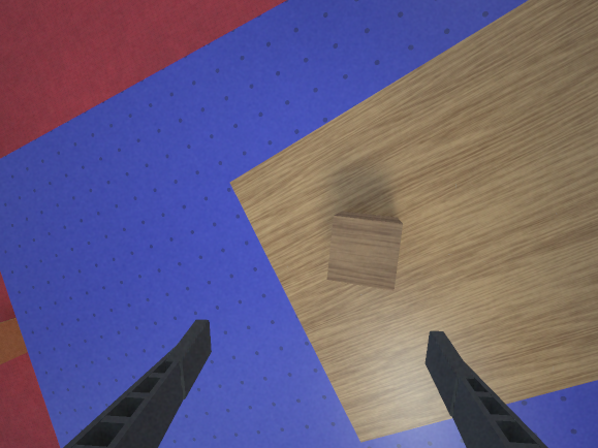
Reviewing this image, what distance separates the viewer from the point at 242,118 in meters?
0.300

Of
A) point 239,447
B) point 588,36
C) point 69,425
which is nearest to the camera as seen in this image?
point 588,36

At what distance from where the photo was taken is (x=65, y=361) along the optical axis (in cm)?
41.9

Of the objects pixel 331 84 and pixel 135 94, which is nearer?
pixel 331 84

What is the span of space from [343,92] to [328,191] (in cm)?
10.0

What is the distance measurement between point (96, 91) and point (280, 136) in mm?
1232

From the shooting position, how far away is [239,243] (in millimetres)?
319

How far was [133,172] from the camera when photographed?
34.8 cm

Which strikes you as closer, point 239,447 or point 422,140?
point 422,140

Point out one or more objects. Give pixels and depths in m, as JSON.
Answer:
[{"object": "block", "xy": [365, 250], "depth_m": 0.224}]

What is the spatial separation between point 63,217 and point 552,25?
1.922 ft

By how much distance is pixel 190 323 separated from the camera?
0.351 metres

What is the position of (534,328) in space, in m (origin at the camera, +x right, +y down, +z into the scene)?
(0.218, 0.096, 0.245)

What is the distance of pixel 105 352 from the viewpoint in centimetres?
39.5

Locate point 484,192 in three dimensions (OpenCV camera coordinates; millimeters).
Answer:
(172, -29, 243)

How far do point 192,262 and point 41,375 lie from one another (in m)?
0.334

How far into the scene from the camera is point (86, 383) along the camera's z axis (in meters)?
0.413

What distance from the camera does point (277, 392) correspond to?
1.076 feet
